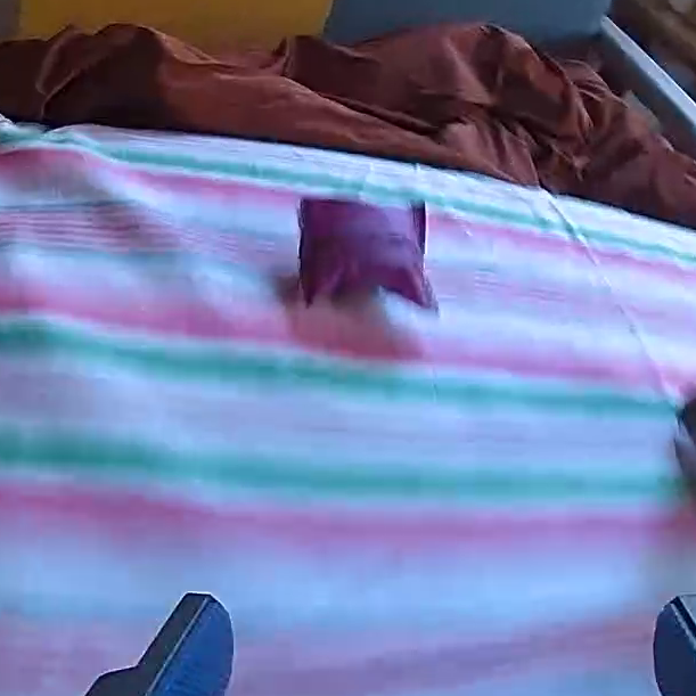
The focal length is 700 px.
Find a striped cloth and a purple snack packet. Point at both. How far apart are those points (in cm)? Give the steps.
Striped cloth: pixel (30, 379), depth ≈ 20.3 cm
Purple snack packet: pixel (352, 245), depth ≈ 27.4 cm
Offset across the image ≈ 11.5 cm
Depth offset = 27.4 - 20.3 = 7.1 cm
Straight-line distance = √(offset across the image² + depth offset²) = √(11.5² + 7.1²) = 13.5 cm
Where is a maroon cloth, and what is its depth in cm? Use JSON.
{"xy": [472, 97], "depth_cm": 50.1}
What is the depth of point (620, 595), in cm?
24.5
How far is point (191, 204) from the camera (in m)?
0.290
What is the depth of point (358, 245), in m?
0.274
